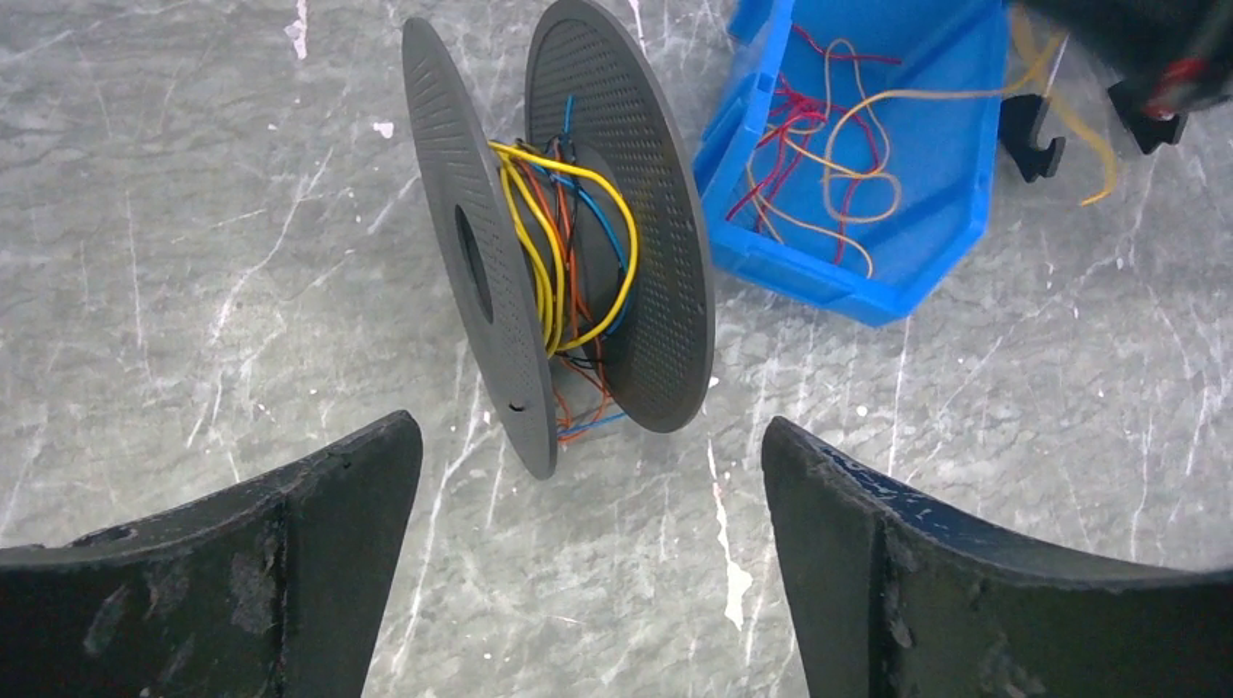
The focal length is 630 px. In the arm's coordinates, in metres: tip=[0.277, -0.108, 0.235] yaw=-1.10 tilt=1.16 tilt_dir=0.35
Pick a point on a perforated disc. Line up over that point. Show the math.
Perforated disc: pixel (588, 64)
Spot straight below the gripper: (499, 480)
Error right in the picture: about 0.011 m
Error up in the picture: about 0.157 m
Picture right, in the arm's axes = (cos(yaw), sin(yaw)) = (cos(-1.10), sin(-1.10)) = (0.454, -0.891)
Picture up, in the arm's axes = (-sin(yaw), cos(yaw)) = (0.891, 0.454)
Move = error right * picture right + error up * picture up = 0.011 * (0.454, -0.891) + 0.157 * (0.891, 0.454) = (0.145, 0.061) m
Target = tip + move = (0.277, -0.108) + (0.145, 0.061) = (0.422, -0.047) m
Distance to move = sqrt(0.145^2 + 0.061^2) = 0.157 m
Lined up already (within 0.02 m)? 0.157 >= 0.02, so no
